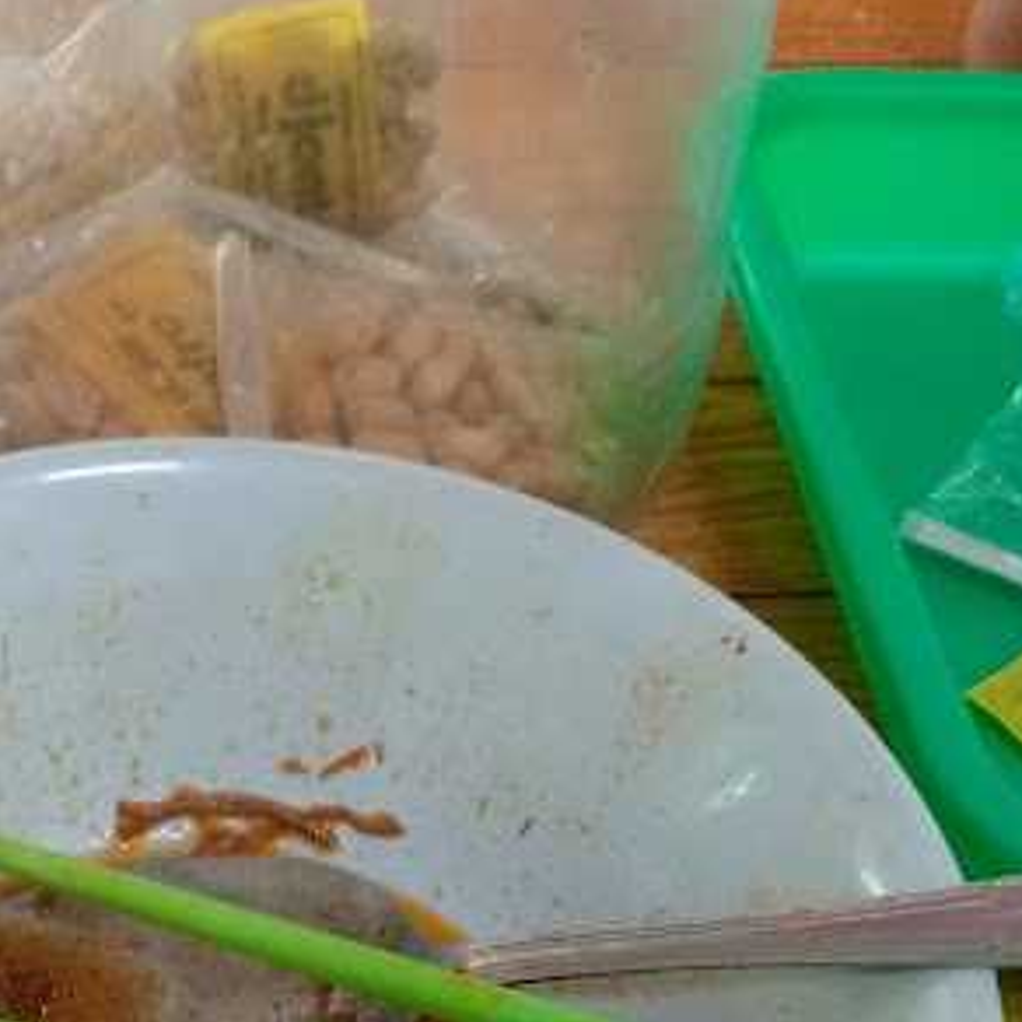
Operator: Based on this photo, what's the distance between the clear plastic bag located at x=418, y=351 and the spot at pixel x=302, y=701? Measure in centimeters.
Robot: About 6.4 centimeters.
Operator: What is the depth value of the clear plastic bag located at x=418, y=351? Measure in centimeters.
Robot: 45.9 centimeters from the camera.
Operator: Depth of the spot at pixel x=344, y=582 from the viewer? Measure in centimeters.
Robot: It's about 42.5 centimeters away.
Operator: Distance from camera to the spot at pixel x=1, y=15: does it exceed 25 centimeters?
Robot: Yep
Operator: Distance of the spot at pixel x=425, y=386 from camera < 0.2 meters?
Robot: Nope
